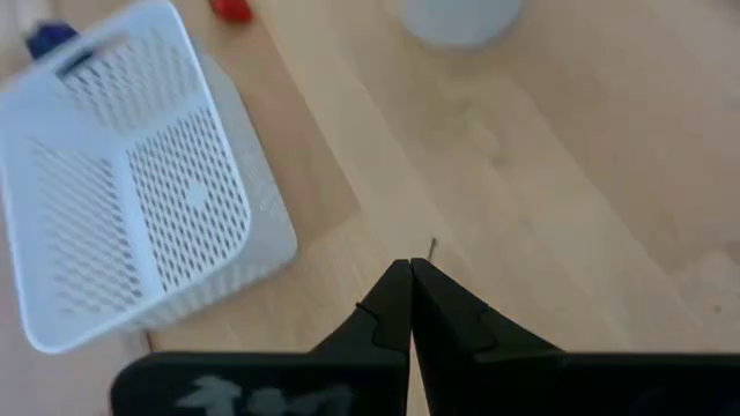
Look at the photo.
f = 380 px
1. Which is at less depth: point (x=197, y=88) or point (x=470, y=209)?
point (x=470, y=209)
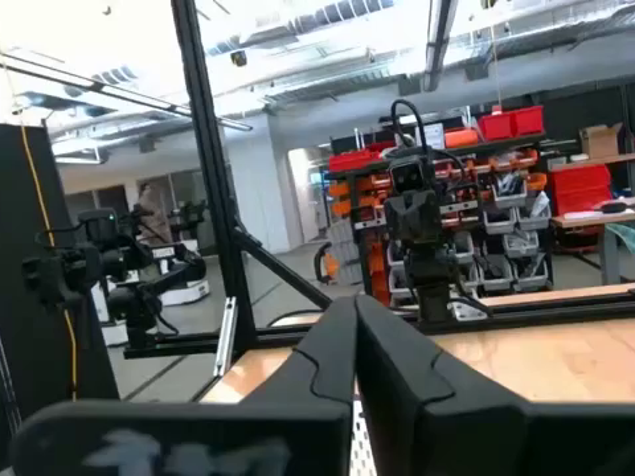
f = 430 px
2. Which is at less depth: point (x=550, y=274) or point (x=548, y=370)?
point (x=548, y=370)
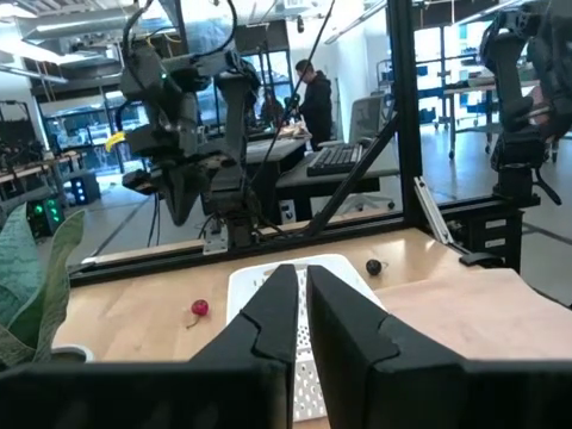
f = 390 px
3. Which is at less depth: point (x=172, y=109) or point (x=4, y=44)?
point (x=172, y=109)
